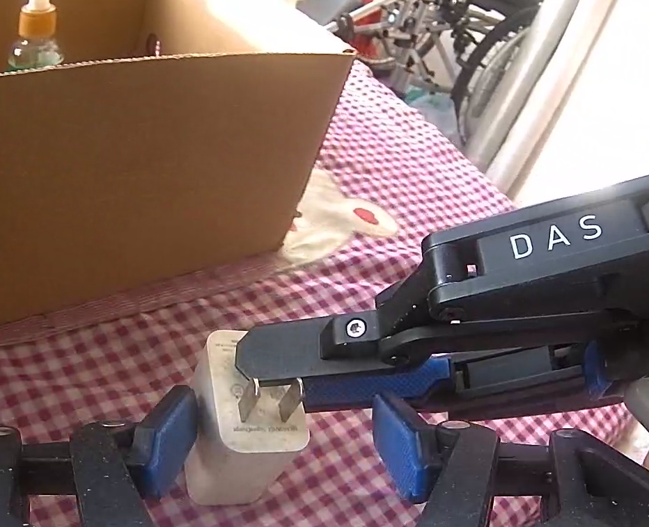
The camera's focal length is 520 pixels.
Q: please estimate depth for the cardboard box at <41, 152>
A: 5.4in.
Q: Find the pink checked cloth and give the pixel.
A: <422, 179>
Q: In the actual world, point <513, 123> is how far from point <110, 144>?
A: 46.4in.
Q: How far back from the lens is the white charger?
A: 4.9in.
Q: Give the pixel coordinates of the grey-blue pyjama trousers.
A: Grey-blue pyjama trousers not visible.
